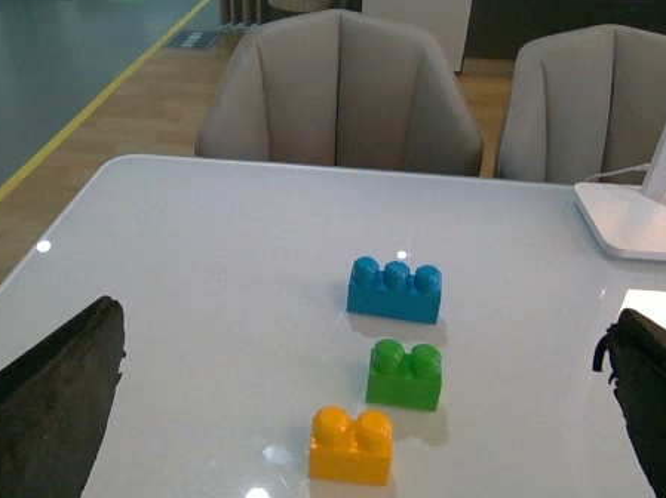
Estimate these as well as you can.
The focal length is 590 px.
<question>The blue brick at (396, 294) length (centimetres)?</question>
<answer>It's about 9.2 cm long.</answer>
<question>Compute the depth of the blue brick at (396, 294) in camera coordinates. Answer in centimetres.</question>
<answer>I'd say 59.6 cm.</answer>
